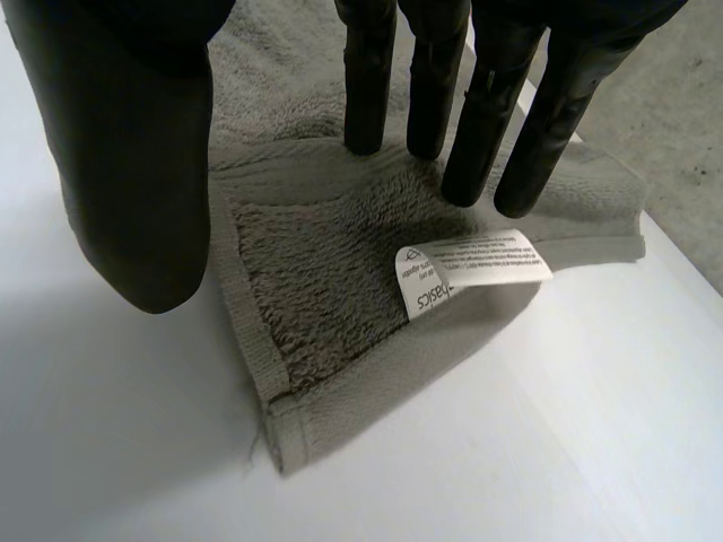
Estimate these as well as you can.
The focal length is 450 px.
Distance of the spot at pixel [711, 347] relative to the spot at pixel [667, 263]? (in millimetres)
137
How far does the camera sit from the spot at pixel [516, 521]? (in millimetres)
143
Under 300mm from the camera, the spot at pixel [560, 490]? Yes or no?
yes
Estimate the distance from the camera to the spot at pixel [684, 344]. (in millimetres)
329
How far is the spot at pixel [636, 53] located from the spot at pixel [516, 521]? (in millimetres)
662
